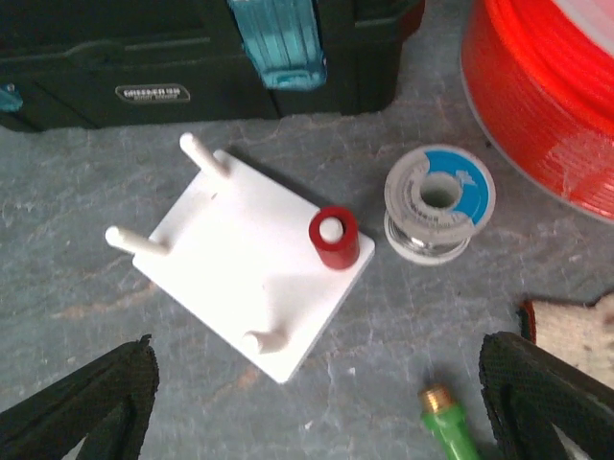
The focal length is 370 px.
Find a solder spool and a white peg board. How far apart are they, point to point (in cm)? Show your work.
Solder spool: at (439, 189), depth ~ 22.8 cm
White peg board: at (244, 267), depth ~ 28.3 cm
Offset across the image ~ 13.9 cm
Depth offset = 28.3 - 22.8 = 5.5 cm
Straight-line distance = sqrt(offset across the image**2 + depth offset**2) = sqrt(13.9**2 + 5.5**2) = 14.9 cm
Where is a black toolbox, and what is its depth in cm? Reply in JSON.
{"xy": [80, 62], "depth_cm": 24.8}
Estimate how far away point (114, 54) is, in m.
0.241
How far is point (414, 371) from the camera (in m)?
0.254
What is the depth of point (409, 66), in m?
0.326
